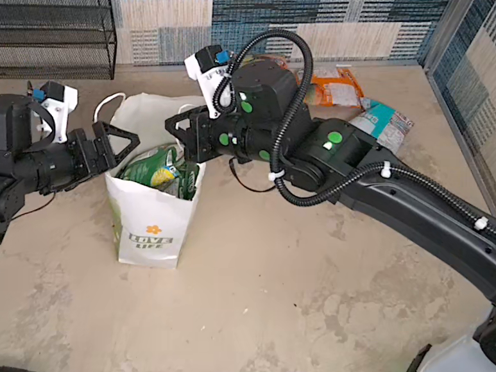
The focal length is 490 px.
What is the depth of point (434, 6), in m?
1.166
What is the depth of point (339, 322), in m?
0.846
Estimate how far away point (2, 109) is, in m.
0.545
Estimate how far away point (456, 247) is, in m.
0.464
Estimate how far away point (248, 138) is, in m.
0.594
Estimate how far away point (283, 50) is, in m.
1.265
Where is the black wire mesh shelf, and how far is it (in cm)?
(21, 6), 112.9 cm
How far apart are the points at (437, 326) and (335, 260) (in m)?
0.193
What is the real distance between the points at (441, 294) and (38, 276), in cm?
73.0
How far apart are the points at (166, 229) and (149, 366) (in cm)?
23.3
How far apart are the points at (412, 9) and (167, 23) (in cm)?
58.9
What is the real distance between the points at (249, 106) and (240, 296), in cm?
46.8
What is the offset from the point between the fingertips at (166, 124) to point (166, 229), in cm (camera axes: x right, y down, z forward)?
-0.2, 17.0, 6.0
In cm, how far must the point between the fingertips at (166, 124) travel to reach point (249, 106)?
19.9
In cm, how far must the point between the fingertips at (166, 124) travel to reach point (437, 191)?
36.9
